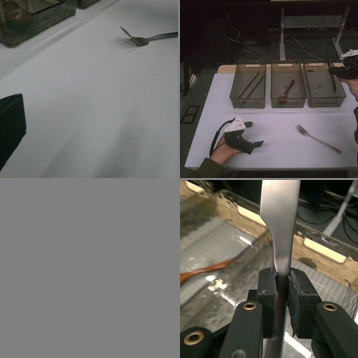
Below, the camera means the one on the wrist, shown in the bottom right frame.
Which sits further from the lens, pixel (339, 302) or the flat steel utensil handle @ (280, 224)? Pixel (339, 302)
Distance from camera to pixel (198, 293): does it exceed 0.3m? No
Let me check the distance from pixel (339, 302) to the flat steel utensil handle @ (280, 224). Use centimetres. Around 24.6cm
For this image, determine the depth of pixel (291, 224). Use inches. Around 3.2in
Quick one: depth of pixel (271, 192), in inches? Around 3.1in
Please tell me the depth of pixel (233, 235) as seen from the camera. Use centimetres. Around 35.9cm
